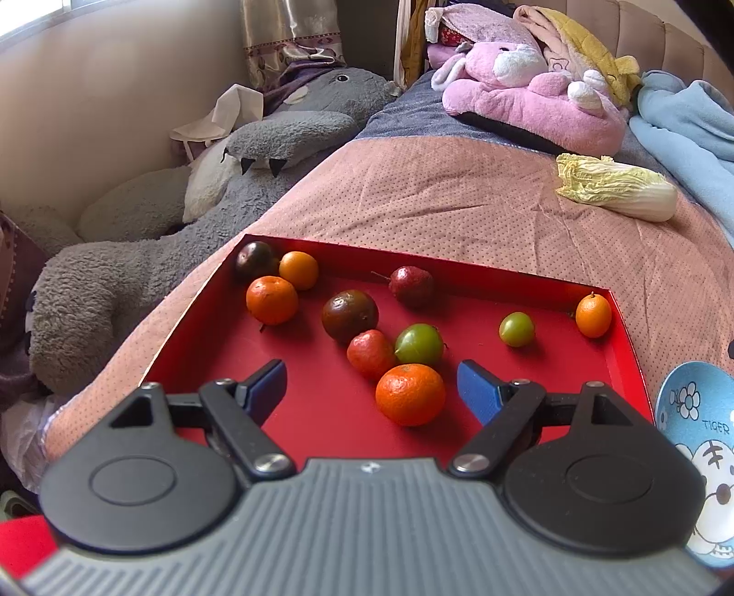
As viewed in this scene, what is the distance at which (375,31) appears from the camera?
1203 millimetres

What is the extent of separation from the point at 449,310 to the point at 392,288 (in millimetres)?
52

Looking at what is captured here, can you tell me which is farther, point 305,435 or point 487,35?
point 487,35

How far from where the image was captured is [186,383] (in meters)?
0.21

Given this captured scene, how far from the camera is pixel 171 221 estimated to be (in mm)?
806

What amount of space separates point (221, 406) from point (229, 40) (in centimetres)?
152.4

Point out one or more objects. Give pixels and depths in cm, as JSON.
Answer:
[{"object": "pink plush", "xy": [528, 101], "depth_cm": 49.6}, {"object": "dark plum", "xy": [350, 315], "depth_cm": 23.0}, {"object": "napa cabbage", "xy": [617, 190], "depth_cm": 38.5}, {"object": "red fruit", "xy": [370, 353], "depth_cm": 21.3}, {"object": "red tray", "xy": [321, 415], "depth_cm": 20.6}, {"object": "kumquat", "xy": [593, 315], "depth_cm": 24.1}]

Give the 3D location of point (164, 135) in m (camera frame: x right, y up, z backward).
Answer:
(-0.748, 0.525, -0.972)

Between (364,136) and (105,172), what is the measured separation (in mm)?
840

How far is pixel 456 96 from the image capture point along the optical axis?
57.6cm

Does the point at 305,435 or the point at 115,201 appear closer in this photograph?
the point at 305,435

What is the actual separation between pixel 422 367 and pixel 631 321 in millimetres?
240

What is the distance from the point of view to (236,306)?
0.870 feet

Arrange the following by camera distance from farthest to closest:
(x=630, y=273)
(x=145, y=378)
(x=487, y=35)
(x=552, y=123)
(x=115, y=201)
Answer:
(x=487, y=35), (x=115, y=201), (x=552, y=123), (x=630, y=273), (x=145, y=378)

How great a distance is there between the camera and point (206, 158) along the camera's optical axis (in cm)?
83.4

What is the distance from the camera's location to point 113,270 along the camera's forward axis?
0.54m

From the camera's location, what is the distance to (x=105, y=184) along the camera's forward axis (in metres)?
0.79

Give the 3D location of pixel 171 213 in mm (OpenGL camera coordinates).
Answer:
(-555, 190, -807)
